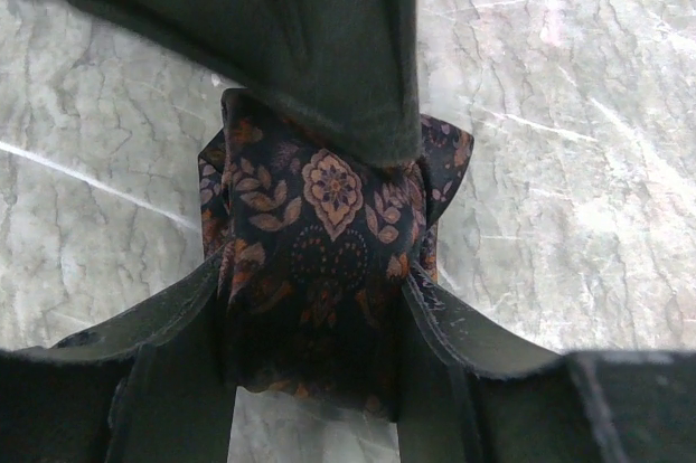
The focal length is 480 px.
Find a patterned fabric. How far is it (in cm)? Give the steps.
Location: (319, 221)
Edges: (289, 392), (335, 152)
Size in the image = √((335 − 289)² + (392 − 152)²) = 244 px
Real size ≈ 5.8 cm
Depth = focal length × real size / size in the image = 480 × 5.8 / 244 = 11.4 cm
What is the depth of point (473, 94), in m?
0.169
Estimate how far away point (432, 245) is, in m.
0.151
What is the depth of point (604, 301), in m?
0.158
